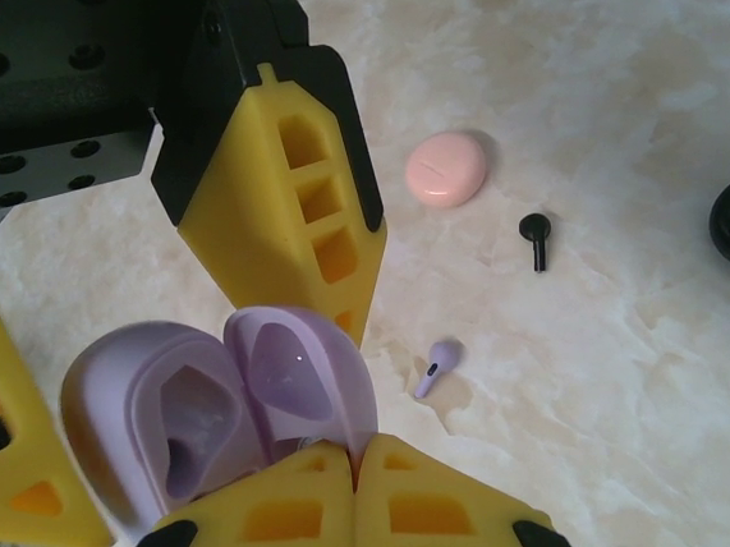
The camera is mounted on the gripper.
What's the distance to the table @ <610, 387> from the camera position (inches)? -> 9.3
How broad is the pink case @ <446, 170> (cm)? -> 4.9
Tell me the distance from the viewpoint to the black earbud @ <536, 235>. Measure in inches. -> 10.5
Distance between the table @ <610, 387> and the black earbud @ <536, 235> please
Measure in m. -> 0.084
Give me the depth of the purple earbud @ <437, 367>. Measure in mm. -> 265
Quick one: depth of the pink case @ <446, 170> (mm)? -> 296
